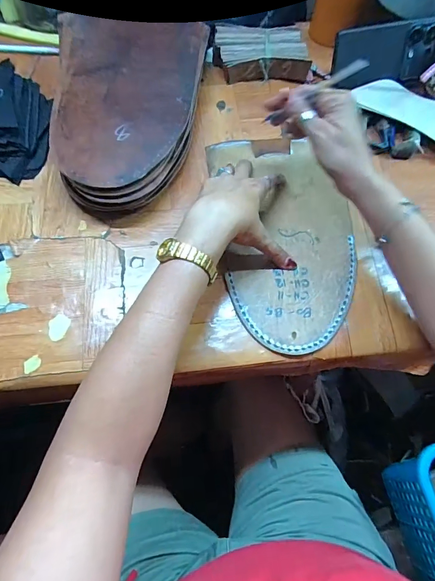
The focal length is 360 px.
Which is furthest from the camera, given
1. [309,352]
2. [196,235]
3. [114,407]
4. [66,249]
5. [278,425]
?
[278,425]

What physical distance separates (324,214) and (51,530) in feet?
1.321

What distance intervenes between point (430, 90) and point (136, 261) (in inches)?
19.99

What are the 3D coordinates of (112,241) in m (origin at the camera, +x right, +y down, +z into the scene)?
(-0.123, -0.057, 0.426)

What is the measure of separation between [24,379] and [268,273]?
27.8 centimetres

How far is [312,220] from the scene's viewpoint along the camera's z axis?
1.451 feet

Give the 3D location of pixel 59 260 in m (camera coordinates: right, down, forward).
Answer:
(-0.179, -0.034, 0.411)

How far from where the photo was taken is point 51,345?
37.1 centimetres

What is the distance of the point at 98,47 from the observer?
48.7 centimetres

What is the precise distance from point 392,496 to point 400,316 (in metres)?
0.310

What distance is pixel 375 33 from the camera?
0.505 meters

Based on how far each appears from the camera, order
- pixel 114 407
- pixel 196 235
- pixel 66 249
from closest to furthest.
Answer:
pixel 114 407, pixel 196 235, pixel 66 249

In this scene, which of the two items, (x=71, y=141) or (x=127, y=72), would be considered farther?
(x=127, y=72)

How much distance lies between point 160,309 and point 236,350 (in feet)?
0.376

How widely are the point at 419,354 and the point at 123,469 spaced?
314mm

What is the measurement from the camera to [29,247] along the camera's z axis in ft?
1.361

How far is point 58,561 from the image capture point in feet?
0.680

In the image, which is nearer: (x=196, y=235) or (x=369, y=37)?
(x=196, y=235)

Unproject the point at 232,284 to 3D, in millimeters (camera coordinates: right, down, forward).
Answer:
(16, -7, 405)

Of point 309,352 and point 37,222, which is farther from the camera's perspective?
point 37,222

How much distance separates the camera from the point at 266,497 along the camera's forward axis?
48.6 centimetres

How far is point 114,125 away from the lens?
1.423ft

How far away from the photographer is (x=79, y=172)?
0.400m
